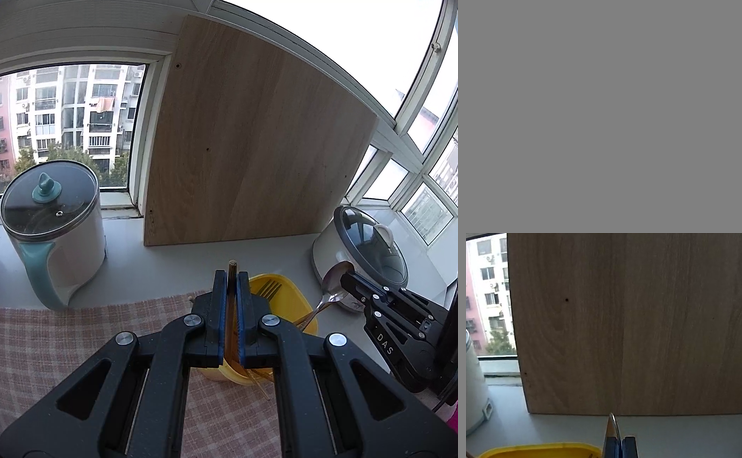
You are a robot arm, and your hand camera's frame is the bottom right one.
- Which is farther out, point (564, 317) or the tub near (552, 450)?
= point (564, 317)
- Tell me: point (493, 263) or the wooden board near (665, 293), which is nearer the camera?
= wooden board near (665, 293)
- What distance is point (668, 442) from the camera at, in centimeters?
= 37.9
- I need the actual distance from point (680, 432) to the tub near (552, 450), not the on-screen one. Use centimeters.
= 26.0
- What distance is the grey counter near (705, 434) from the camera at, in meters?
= 0.388
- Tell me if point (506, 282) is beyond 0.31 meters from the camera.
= Yes
